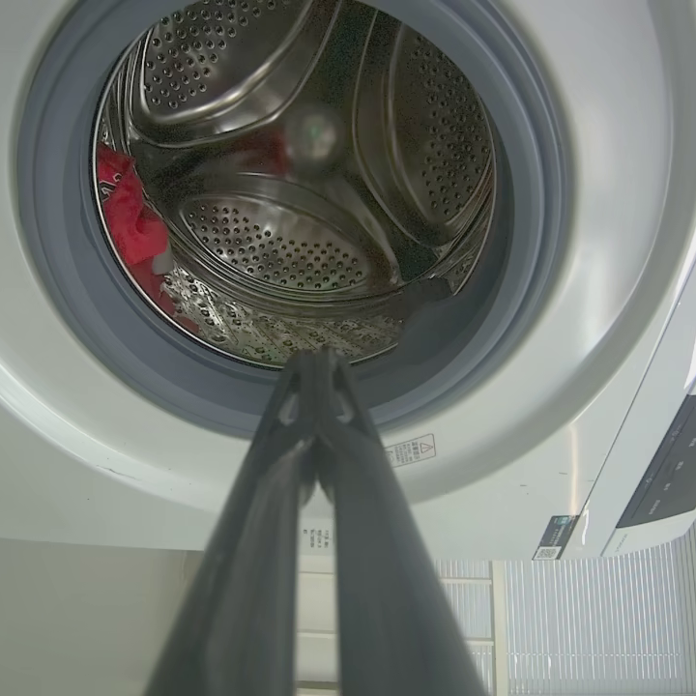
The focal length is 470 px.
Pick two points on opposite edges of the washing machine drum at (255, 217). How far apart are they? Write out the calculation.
True size ≈ 33.8 cm
Edges: (20, 217), (563, 217)
Size in the image = 563 - 20 = 543 px
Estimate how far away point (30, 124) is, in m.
0.269
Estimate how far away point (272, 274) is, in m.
0.742
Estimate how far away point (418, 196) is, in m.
0.677
